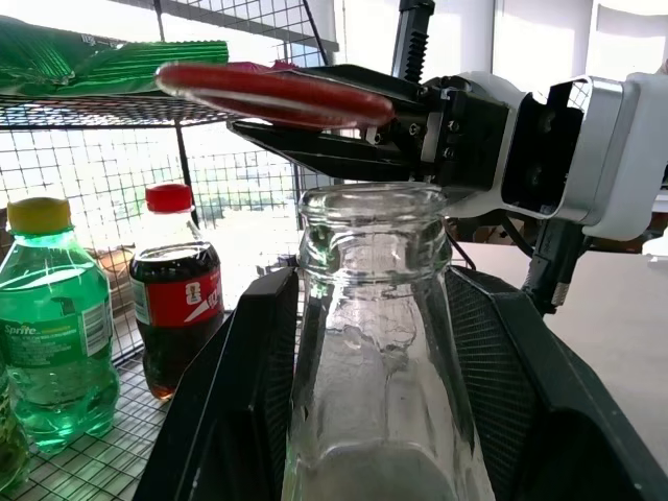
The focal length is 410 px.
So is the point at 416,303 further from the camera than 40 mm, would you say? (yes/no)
Yes
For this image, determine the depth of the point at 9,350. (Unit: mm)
Around 231 mm.
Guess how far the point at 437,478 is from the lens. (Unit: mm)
80 mm.
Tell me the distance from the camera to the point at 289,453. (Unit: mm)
Roughly 85 mm from the viewpoint.
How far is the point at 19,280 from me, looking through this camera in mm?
About 229 mm.
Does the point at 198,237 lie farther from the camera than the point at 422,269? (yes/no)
Yes
